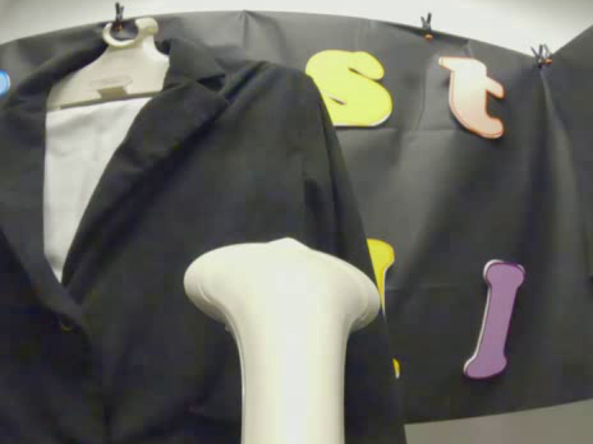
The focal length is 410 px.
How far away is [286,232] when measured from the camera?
0.331m

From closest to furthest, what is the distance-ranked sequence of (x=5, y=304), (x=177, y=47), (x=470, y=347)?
(x=5, y=304) → (x=177, y=47) → (x=470, y=347)

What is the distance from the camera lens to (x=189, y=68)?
376mm

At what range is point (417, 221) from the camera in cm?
83.9

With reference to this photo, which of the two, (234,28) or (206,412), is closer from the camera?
(206,412)

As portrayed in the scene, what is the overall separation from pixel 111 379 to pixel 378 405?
0.215 metres

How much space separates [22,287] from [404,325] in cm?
68.9

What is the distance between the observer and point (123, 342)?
0.887ft

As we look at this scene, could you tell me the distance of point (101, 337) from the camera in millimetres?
270

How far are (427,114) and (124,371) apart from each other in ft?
2.939

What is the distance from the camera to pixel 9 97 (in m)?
0.338

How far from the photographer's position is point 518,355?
2.747 feet

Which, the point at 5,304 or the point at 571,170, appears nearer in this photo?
the point at 5,304

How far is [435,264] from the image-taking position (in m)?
0.826

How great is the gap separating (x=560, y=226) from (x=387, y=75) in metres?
0.598

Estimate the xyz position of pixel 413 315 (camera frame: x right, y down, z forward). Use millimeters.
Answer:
(237, 210, 787)

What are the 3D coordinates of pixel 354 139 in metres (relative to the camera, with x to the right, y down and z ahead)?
(0.122, -0.207, 0.866)
